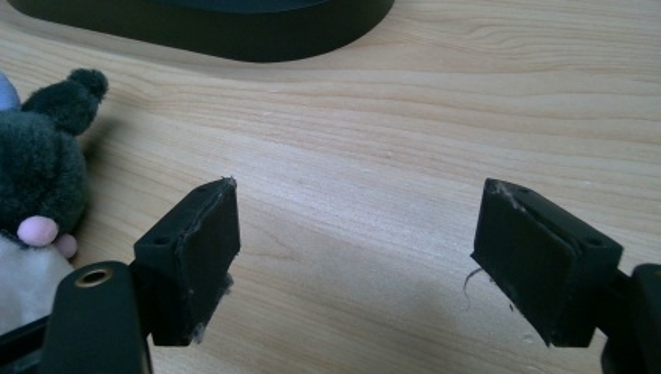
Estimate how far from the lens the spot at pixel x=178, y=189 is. I'd estimate 151 mm.
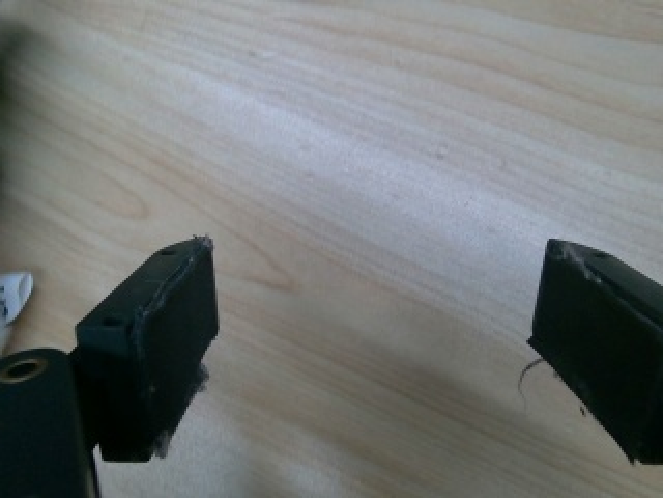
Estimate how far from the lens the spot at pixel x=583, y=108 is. I'd estimate 143 mm.
